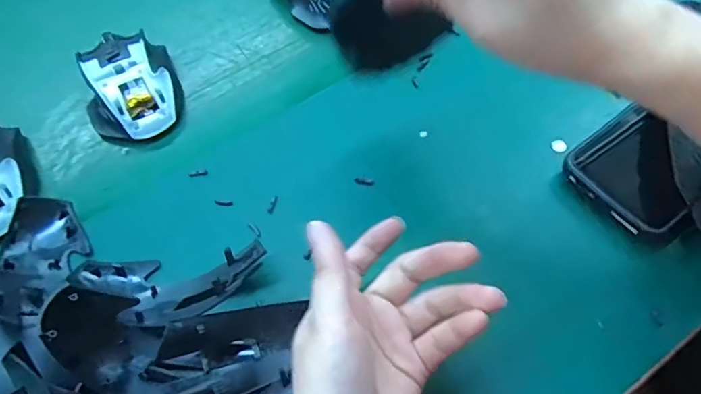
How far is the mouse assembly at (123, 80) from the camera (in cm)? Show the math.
Edges: (140, 30), (140, 144)
Physical size ≈ 9.4 cm
Apparent size = 144 - 30 = 114 px
Focal length ≈ 530 px
Distance from the camera = focal length × physical size / apparent size = 530 × 9.4 / 114 = 43.7 cm
